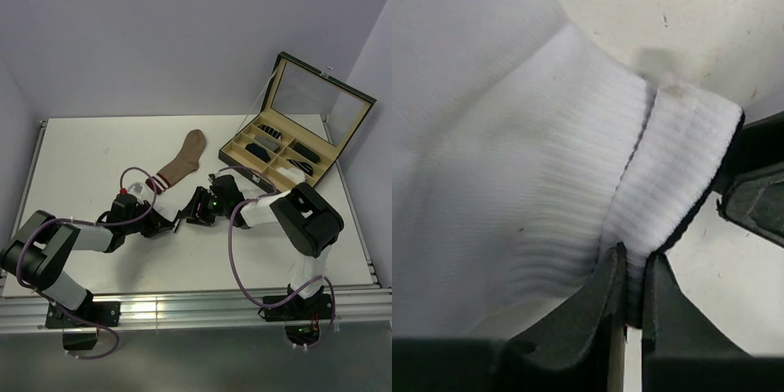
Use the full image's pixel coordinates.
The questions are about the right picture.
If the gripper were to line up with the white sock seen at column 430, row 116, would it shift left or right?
left

